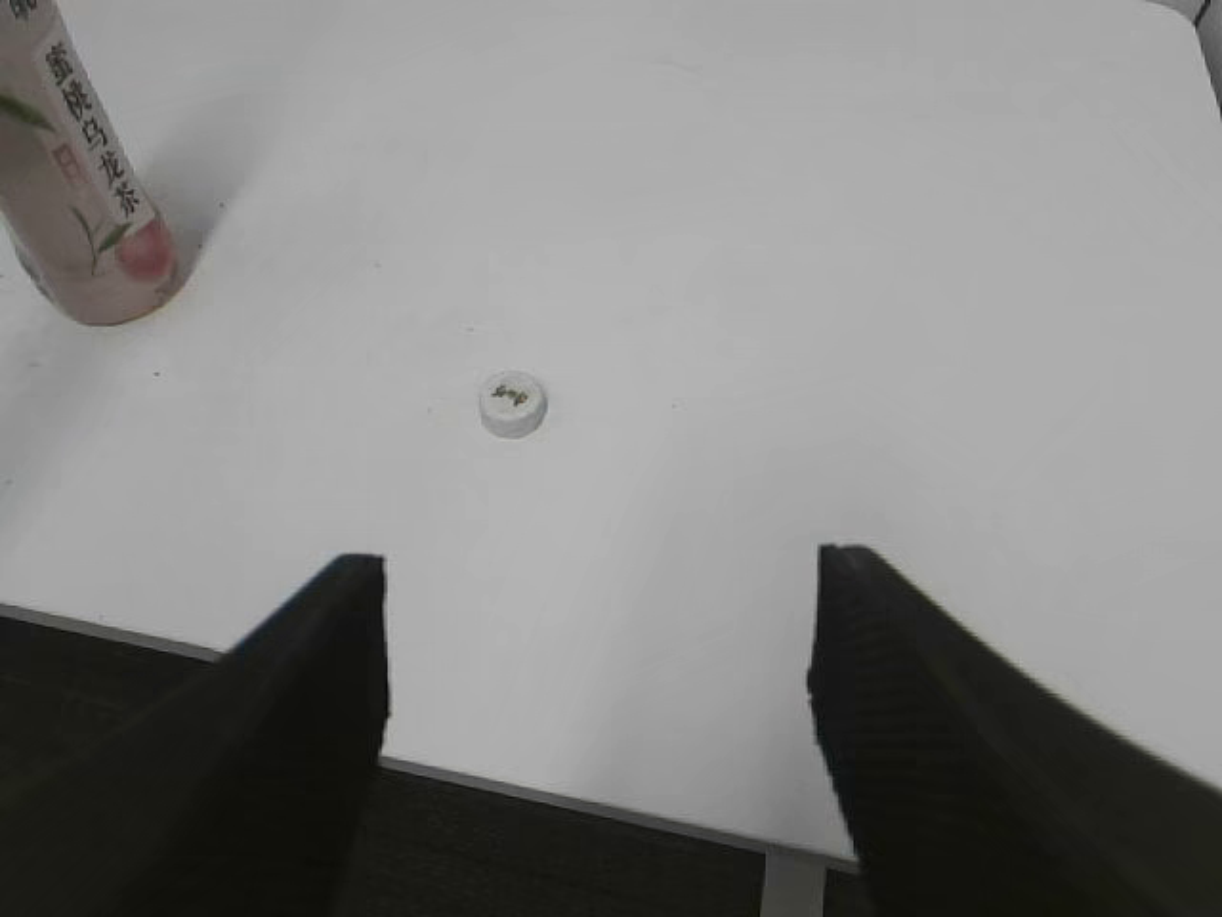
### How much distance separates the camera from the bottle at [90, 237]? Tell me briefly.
It's about 0.413 metres away.

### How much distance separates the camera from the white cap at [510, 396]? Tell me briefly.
It's about 0.415 metres away.

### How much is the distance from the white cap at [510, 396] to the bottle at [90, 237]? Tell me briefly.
They're about 0.196 metres apart.

